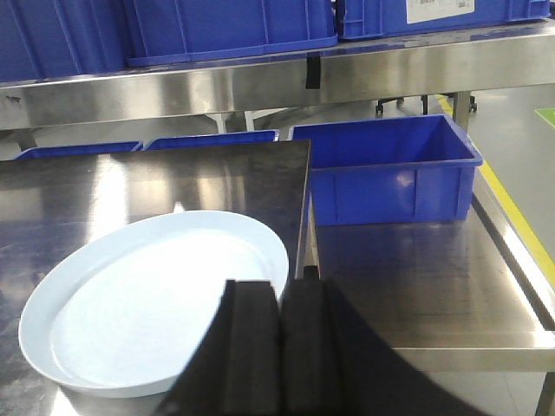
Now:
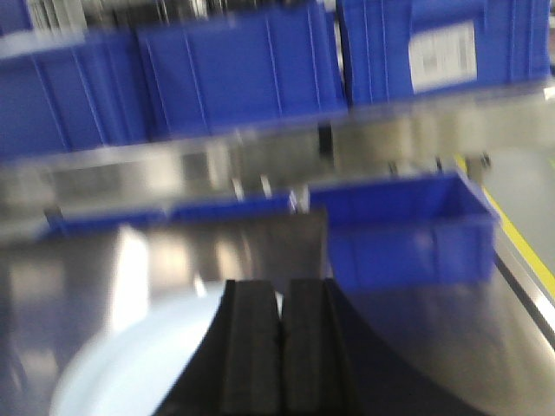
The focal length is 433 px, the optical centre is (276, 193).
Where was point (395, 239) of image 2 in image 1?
[376, 177]
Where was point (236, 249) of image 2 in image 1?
[217, 177]
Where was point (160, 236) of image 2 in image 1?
[141, 164]
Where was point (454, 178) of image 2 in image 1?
[440, 120]
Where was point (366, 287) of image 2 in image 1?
[345, 223]
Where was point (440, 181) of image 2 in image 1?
[425, 121]
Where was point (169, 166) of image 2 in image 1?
[149, 93]
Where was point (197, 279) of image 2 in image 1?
[178, 207]
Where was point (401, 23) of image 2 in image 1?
out of view
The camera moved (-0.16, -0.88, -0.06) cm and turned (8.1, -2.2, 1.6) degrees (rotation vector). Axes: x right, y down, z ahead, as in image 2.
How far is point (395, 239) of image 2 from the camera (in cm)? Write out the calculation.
Match in image 1: (376, 177)
Lens distortion: small
Without the rotation = (376, 177) rotated by (-8.1, 2.2, -1.6) degrees = (395, 235)
Parallax in y = 235 - 239 = -4 px, too small to triangulate
Depth by eye ~ 105.4 cm
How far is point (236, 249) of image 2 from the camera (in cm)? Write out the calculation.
Match in image 1: (217, 177)
Lens distortion: small
Without the rotation = (217, 177) rotated by (-8.1, 2.2, -1.6) degrees = (234, 240)
Parallax in y = 240 - 249 = -9 px, too small to triangulate
Depth by eye ~ 50.1 cm
